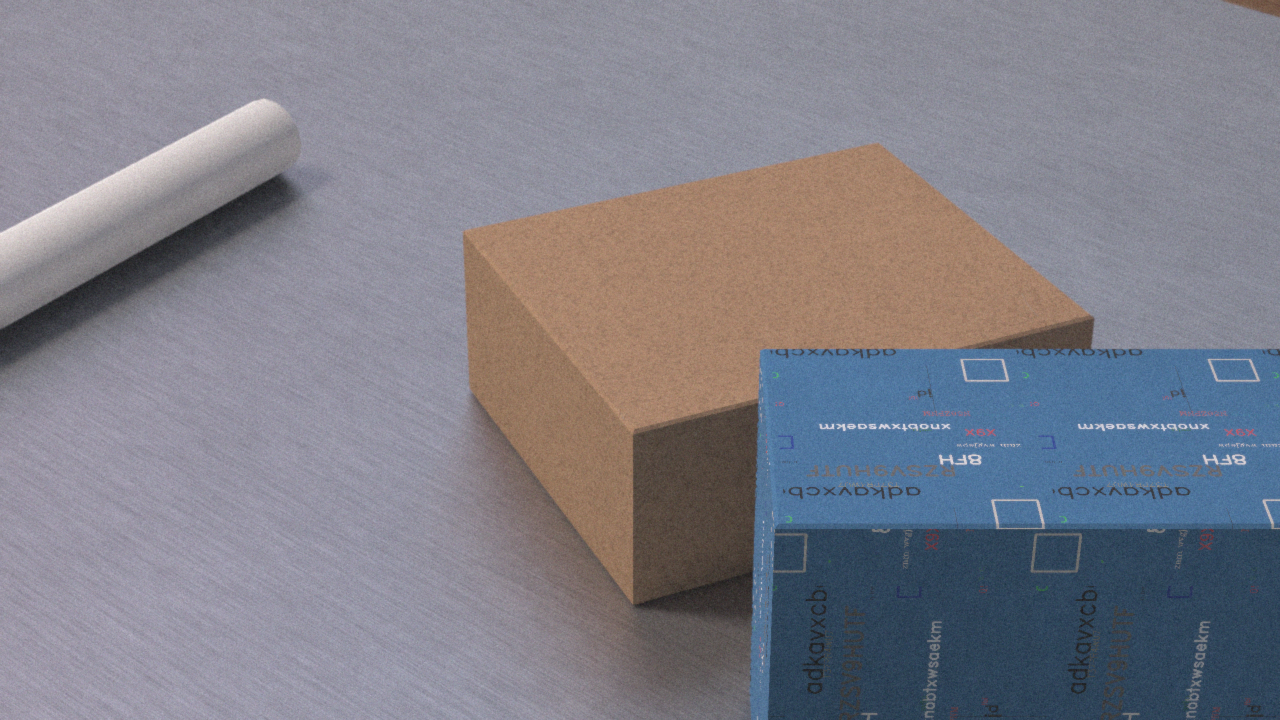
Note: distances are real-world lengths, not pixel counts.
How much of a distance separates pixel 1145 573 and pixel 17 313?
37.5 cm

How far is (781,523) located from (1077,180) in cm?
36.8

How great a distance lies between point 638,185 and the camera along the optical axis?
80.0 centimetres

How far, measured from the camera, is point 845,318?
621 millimetres

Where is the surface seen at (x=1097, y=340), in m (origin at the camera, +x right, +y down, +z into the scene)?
(0.136, -0.006, 0.714)

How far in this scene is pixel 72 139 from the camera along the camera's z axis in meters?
0.830

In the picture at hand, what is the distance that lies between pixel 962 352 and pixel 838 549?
0.072m

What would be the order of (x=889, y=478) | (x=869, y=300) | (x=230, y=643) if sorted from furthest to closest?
(x=869, y=300) → (x=230, y=643) → (x=889, y=478)

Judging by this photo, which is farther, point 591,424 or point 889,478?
point 591,424

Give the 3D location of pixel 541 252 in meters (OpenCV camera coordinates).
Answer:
(-0.027, -0.029, 0.652)

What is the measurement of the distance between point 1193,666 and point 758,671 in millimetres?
97

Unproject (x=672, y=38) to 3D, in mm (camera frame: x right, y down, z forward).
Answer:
(12, -121, 903)

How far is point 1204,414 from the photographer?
1.641ft

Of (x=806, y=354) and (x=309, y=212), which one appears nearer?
(x=806, y=354)

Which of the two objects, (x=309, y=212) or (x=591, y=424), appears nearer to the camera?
(x=591, y=424)

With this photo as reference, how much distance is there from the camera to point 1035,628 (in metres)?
0.479

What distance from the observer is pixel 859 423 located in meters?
0.497

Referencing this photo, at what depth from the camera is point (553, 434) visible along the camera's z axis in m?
0.630

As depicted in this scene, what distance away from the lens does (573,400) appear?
2.001ft

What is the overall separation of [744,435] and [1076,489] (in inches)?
5.11

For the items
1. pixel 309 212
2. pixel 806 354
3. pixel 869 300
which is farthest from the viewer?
pixel 309 212

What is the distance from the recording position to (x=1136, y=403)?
50.4 cm
